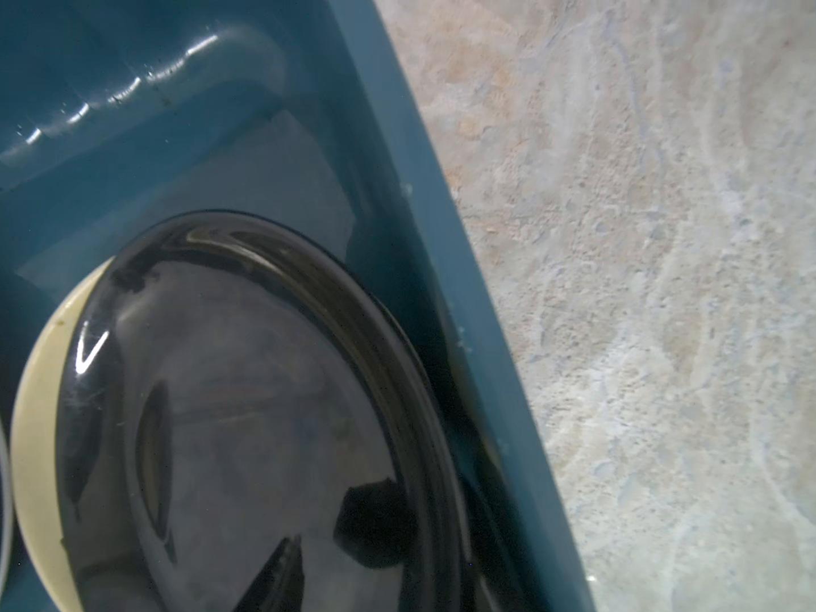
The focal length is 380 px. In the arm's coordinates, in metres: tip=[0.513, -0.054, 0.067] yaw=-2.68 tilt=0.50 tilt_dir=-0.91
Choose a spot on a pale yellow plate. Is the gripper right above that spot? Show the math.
Pale yellow plate: pixel (41, 413)
Spot straight below the gripper: (401, 487)
Gap right in the picture: about -0.125 m
Gap up in the picture: about 0.027 m
Picture right, in the arm's axes = (cos(yaw), sin(yaw)) = (cos(-2.68), sin(-2.68)) = (-0.895, -0.445)
Picture up, in the arm's axes = (-sin(yaw), cos(yaw)) = (0.445, -0.895)
Move = gap right * picture right + gap up * picture up = -0.125 * (-0.895, -0.445) + 0.027 * (0.445, -0.895) = (0.124, 0.031) m
New position = tip + move = (0.513, -0.054) + (0.124, 0.031) = (0.637, -0.023) m
Length of the move = sqrt(0.124^2 + 0.031^2) = 0.128 m
Lined up (within 0.02 m)? 0.128 >= 0.02, so no
